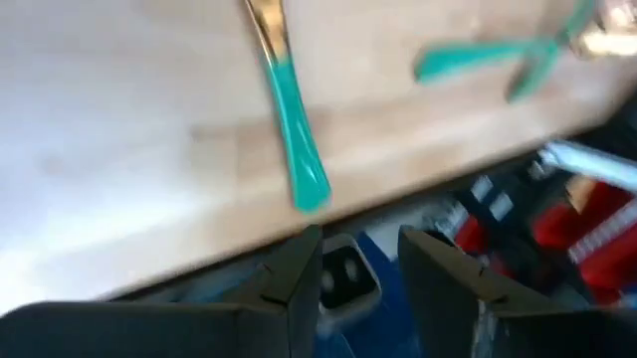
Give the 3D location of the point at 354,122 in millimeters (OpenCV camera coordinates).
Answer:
(16, -29, 160)

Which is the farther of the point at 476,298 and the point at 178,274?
the point at 178,274

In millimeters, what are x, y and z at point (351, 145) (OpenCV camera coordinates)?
(16, -20, 173)

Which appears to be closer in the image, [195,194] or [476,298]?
[476,298]

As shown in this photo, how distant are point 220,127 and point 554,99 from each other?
285 millimetres

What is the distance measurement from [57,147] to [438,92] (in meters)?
0.170

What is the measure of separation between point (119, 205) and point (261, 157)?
59 millimetres

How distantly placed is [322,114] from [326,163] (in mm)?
35

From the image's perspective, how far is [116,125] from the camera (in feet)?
0.336

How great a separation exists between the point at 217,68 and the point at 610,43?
23.6 centimetres

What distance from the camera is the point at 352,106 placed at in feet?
0.494

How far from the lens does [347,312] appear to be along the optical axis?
19.0 centimetres

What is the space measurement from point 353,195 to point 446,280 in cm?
14.7

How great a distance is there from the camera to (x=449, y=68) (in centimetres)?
16.2

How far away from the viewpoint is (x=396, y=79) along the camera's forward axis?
0.152 m

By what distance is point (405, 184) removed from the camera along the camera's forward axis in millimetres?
242

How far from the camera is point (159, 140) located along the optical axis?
0.114 m

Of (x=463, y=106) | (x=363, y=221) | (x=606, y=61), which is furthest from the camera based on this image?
(x=606, y=61)

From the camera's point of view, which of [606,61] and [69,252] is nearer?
[69,252]

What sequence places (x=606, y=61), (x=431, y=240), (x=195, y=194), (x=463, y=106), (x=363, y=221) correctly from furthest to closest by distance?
(x=606, y=61) > (x=363, y=221) > (x=463, y=106) > (x=195, y=194) > (x=431, y=240)

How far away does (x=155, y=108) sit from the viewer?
10.5 centimetres

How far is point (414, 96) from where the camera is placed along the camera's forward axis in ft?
0.555

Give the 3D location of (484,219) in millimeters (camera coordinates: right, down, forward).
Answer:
(297, 68, 585)
